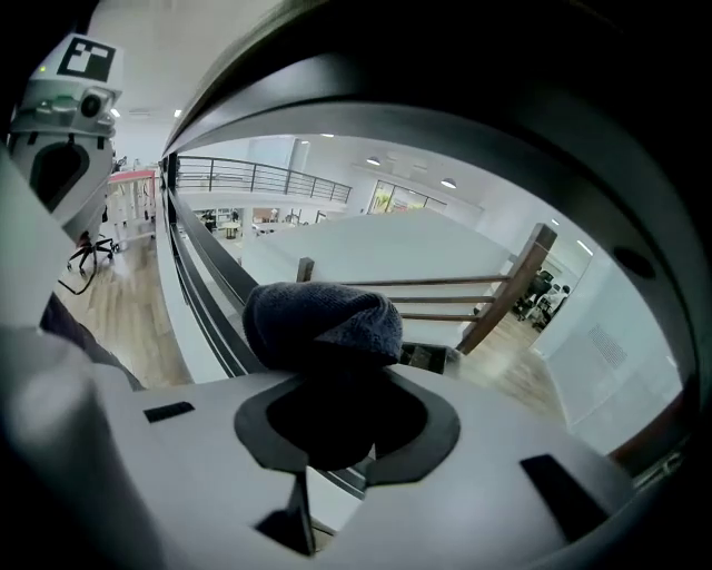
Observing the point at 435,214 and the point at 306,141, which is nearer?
the point at 435,214

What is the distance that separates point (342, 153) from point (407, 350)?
7.36 metres

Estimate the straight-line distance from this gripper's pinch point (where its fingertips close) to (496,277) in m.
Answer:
1.47

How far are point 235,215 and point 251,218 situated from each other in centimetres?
337.6

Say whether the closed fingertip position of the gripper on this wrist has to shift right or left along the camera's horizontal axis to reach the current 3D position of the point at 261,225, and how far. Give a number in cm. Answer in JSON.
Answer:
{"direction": "left", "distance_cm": 336.2}

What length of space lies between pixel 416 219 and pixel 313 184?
587.3cm

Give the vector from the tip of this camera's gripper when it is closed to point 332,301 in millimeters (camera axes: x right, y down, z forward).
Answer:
(-6, -42, -14)

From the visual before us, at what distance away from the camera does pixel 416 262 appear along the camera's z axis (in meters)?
1.45

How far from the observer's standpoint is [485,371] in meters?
1.21

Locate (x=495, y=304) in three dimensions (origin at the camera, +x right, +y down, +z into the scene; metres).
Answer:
(1.085, 0.179, 1.073)

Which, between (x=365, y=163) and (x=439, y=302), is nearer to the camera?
(x=439, y=302)

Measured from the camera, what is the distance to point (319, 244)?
2.02m

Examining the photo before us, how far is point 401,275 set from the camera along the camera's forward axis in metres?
1.56

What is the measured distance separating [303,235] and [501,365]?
279.7 cm

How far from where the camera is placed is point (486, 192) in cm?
368.1

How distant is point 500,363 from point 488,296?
2.970 ft

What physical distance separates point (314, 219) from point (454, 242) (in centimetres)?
847.5

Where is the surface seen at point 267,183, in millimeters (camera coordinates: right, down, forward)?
(-2787, -3134, 4579)

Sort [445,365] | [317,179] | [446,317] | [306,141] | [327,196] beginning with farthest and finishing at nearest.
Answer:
[327,196], [317,179], [306,141], [446,317], [445,365]

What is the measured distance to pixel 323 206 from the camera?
6641 millimetres

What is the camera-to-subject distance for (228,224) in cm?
666.9

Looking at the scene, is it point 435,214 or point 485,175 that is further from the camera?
point 485,175

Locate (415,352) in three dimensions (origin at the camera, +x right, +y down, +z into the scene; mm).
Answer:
(543, 637, 1397)

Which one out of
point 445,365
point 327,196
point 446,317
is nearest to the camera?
point 445,365

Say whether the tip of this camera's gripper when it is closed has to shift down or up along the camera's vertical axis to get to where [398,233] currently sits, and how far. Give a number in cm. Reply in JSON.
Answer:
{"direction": "up", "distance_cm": 49.3}

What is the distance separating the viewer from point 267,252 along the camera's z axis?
269.4 cm

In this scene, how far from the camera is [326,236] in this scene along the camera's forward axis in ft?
6.34
